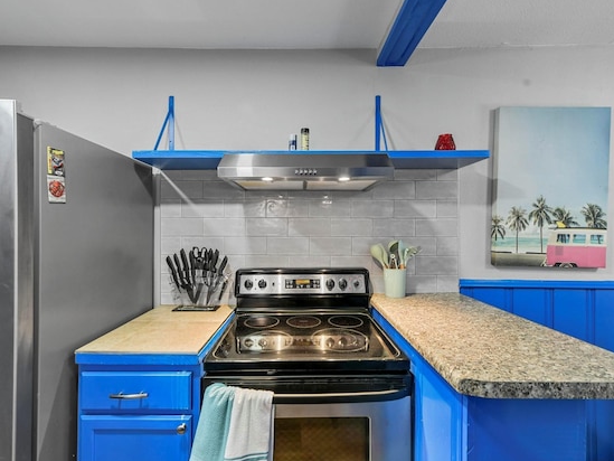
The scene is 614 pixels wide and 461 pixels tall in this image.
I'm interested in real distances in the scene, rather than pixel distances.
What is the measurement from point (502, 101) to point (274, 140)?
1.36m

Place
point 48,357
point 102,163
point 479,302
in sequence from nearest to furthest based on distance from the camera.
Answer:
point 48,357, point 102,163, point 479,302

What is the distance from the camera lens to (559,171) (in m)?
2.04

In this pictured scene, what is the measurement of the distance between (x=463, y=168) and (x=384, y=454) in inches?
62.0

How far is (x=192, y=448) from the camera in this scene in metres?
1.23

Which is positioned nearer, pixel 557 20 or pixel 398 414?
pixel 398 414

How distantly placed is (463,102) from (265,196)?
130 centimetres

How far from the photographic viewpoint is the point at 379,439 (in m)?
1.27

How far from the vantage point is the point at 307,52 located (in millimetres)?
2094

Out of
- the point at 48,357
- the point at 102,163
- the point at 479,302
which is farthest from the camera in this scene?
the point at 479,302

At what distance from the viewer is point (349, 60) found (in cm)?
210

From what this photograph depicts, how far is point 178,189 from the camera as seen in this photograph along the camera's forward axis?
2.09 m

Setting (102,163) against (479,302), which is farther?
(479,302)

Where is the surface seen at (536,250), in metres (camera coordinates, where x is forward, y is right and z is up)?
(2.06, 1.30, -0.11)

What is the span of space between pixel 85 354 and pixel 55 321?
0.16 meters

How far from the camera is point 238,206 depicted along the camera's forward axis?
2095mm

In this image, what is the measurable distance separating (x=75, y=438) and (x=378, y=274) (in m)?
1.63

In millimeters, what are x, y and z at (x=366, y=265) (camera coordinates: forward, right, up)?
(2117, 350, -208)

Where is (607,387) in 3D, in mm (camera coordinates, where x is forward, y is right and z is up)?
(826, 679, -355)

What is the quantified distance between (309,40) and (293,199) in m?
0.91

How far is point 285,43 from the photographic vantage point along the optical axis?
2.02 meters

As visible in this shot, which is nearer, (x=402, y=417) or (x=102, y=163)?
(x=402, y=417)

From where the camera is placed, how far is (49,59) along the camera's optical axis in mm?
2026
